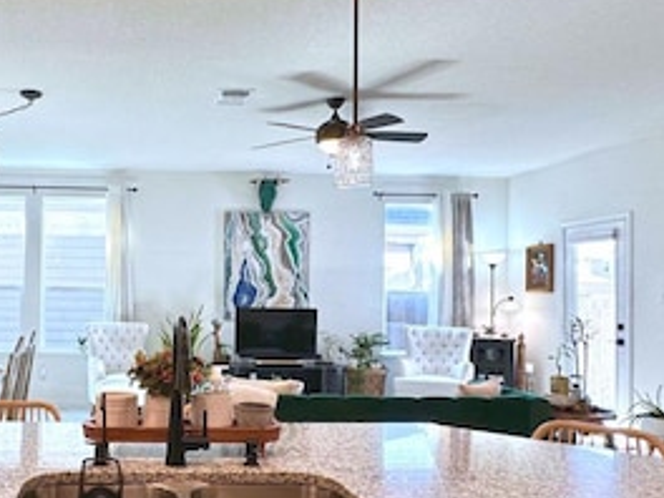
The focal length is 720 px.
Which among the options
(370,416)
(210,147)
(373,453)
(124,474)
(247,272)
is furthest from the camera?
(247,272)

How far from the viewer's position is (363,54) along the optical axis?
4.22 metres

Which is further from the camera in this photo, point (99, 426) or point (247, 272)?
point (247, 272)

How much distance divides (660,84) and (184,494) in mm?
4433

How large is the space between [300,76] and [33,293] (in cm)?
427

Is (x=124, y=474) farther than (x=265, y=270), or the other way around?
(x=265, y=270)

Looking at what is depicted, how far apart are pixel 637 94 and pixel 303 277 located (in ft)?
12.5

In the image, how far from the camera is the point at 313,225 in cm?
829

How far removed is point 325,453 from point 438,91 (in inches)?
134

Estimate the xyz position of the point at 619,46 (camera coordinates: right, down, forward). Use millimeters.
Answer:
(1429, -1053, 4369)

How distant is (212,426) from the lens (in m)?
1.98

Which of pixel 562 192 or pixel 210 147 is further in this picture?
pixel 562 192

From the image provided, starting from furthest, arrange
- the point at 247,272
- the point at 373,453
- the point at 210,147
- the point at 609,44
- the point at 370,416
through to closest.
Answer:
the point at 247,272
the point at 210,147
the point at 609,44
the point at 370,416
the point at 373,453

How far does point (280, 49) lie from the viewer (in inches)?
158

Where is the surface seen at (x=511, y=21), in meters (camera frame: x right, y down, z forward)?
(0.80, -1.08, 3.85)

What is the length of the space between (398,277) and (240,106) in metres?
3.99

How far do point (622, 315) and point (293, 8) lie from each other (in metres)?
4.79

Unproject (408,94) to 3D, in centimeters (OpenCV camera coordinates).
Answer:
(43, -99, 500)

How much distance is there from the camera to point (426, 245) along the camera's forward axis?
8.77m

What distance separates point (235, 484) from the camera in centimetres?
187

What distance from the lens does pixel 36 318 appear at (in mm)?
7197

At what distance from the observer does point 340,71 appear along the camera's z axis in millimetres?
4515

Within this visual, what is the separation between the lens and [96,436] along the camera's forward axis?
1.87 metres
